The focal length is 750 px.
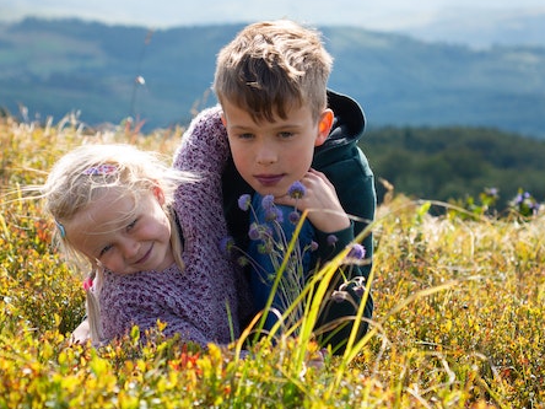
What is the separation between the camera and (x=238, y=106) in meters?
3.54

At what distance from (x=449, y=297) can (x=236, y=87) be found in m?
2.22

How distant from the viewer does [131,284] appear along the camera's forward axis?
3.85 m

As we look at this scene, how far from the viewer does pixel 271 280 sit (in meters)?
3.88

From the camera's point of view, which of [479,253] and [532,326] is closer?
[532,326]

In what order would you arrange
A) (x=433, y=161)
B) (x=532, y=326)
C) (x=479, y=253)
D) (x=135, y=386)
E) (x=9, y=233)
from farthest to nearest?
(x=433, y=161)
(x=479, y=253)
(x=9, y=233)
(x=532, y=326)
(x=135, y=386)

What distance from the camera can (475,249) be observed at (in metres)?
6.74

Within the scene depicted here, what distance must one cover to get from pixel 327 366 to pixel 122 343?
2.92ft

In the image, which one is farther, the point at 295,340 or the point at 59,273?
the point at 59,273

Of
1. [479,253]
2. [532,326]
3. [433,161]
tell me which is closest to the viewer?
[532,326]

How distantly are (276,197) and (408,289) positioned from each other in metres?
1.68

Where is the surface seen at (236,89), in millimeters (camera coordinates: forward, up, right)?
(3500, 538, -169)

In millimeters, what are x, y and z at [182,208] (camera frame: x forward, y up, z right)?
(4202, -20, -506)

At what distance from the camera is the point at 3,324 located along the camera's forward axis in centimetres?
384

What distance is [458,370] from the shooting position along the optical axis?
3.80 m

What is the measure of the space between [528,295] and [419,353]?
1832mm

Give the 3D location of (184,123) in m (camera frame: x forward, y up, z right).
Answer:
(9.71, 1.05, -1.14)

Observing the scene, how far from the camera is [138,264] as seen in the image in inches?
154

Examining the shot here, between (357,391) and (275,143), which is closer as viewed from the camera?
(357,391)

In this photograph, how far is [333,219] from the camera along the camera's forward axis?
3693 millimetres

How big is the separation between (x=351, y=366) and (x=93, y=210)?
149cm

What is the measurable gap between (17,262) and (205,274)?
1.51 m

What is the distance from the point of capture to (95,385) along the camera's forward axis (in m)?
2.47
